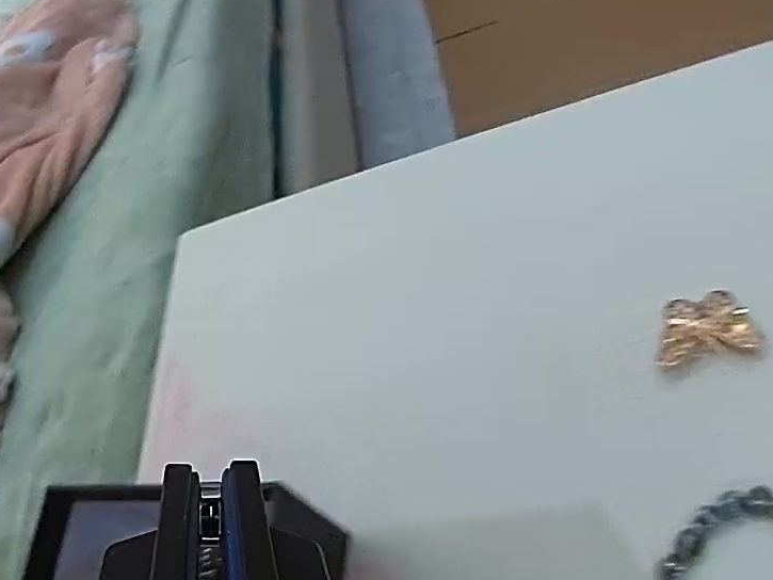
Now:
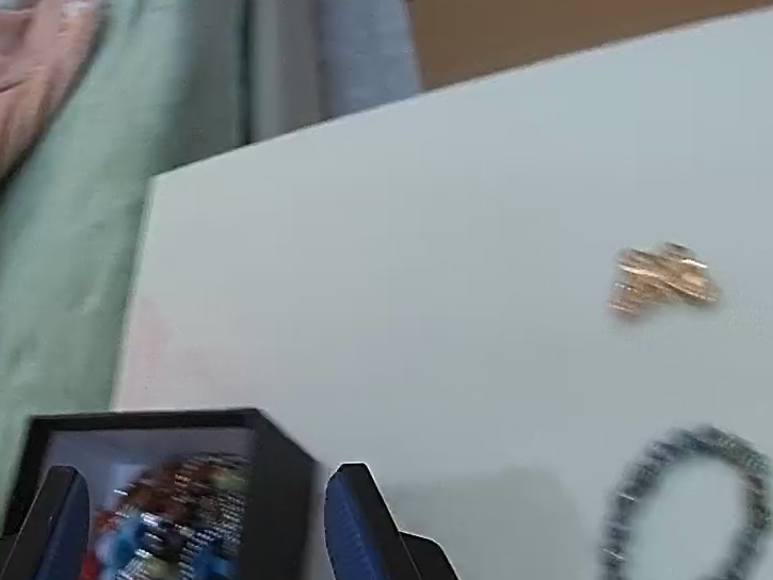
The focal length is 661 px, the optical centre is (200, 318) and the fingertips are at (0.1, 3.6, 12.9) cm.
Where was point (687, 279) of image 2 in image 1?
[730, 327]
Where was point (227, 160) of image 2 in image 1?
[255, 215]
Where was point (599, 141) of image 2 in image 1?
[636, 185]
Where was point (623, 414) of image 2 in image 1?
[668, 474]
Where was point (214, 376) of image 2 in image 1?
[244, 436]
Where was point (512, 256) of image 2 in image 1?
[548, 312]
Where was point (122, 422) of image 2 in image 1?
[137, 494]
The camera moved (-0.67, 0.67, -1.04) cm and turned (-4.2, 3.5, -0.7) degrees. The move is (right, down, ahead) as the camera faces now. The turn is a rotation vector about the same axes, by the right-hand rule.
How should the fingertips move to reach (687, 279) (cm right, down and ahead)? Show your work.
Match in image 1: (730, 327)
Lens distortion: too large to triangulate
Depth ≈ 19.6 cm
Right of the camera ≈ 18.1 cm
Down from the camera ≈ -1.5 cm
Offset = (right, down, depth) - fingertips = (18.1, -1.5, 19.6) - (0.1, 3.6, 12.9) = (18.0, -5.1, 6.7) cm
Is that point where the fingertips would close? no
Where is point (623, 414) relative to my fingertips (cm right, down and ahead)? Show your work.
Match in image 1: (668, 474)
Lens distortion: too large to triangulate
Depth ≈ 19.4 cm
Right of the camera ≈ 14.7 cm
Down from the camera ≈ 3.3 cm
Offset = (right, down, depth) - fingertips = (14.7, 3.3, 19.4) - (0.1, 3.6, 12.9) = (14.6, -0.3, 6.5) cm
Is that point where the fingertips would close? no
